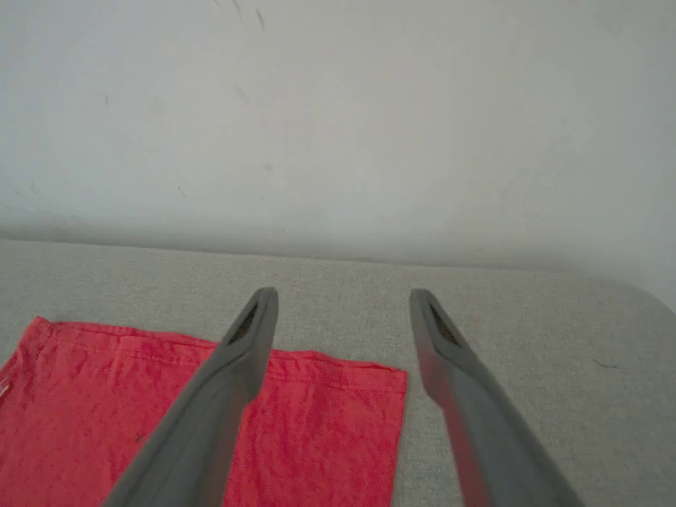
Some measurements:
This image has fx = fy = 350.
**Could you estimate how far the surface at (60,172) is from the camera?
A) 11 centimeters B) 23 centimeters C) 45 centimeters D) 6 centimeters**
C

**Estimate the true distance between the surface at (334,396) and the surface at (320,446).
A) 1 centimeter B) 4 centimeters C) 2 centimeters**
B

**I'm trying to figure out how much farther back the surface at (627,231) is than the surface at (320,446). Any idea?
A) 13 centimeters B) 38 centimeters C) 63 centimeters D) 23 centimeters**
A

